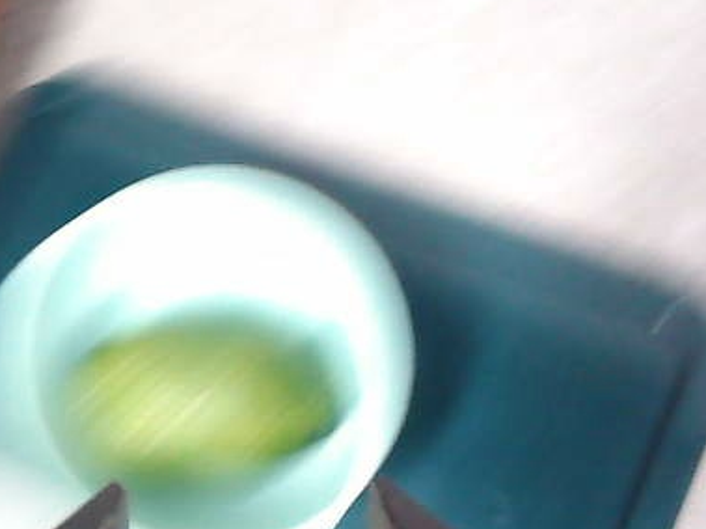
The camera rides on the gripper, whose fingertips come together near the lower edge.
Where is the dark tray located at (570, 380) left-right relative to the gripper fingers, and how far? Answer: 10.6 centimeters to the right.
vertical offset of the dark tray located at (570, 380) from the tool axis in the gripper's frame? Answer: 5.0 centimeters down.
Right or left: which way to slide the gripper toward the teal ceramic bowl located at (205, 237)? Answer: Left.
